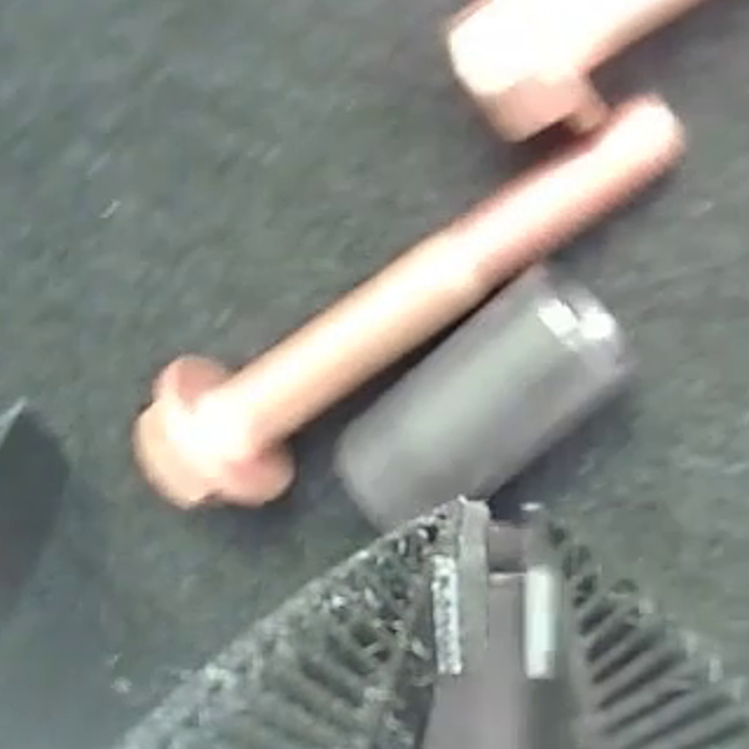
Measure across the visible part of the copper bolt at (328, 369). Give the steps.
Real size: about 7.3 cm
Endpoints: (146, 474), (621, 202)
Size in the image = sqrt((621 - 146)^2 + (474 - 202)^2) = 547 px
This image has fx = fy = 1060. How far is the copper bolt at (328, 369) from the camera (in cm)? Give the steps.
Distance = focal length * real size / size in the image = 1060 * 7.3 / 547 = 14.1 cm
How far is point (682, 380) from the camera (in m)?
0.14
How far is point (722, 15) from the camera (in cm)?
12.5
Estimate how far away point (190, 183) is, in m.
0.14
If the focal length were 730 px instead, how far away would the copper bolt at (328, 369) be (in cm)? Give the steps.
Distance = focal length * real size / size in the image = 730 * 7.3 / 547 = 9.7 cm
